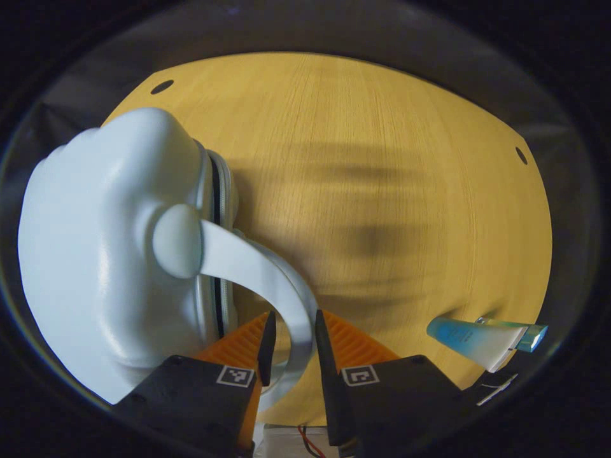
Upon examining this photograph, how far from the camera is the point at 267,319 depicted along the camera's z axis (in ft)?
0.387

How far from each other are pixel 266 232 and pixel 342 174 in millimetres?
106

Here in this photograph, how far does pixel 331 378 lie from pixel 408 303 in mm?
178

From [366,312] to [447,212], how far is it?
0.564ft

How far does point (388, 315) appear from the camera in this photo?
0.647 ft

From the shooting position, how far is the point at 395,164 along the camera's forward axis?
216mm

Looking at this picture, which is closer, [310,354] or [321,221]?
[310,354]

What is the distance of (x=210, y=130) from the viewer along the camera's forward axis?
211 millimetres

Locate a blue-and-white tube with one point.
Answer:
(476,336)

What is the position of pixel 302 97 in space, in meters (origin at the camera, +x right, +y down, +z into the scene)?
(-0.001, -0.206, 0.226)

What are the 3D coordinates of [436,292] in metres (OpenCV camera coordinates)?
(0.163, 0.088, 0.202)

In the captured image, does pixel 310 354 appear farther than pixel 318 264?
No

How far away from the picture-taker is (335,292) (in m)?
0.198

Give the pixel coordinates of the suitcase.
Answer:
[104, 254]

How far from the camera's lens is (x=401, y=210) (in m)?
0.210

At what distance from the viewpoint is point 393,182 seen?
21.3cm

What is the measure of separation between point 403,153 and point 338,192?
11.0 centimetres

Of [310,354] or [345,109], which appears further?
[345,109]

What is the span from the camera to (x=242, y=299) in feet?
0.623

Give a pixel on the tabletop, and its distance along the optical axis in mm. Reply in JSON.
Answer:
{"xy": [383, 191], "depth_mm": 211}
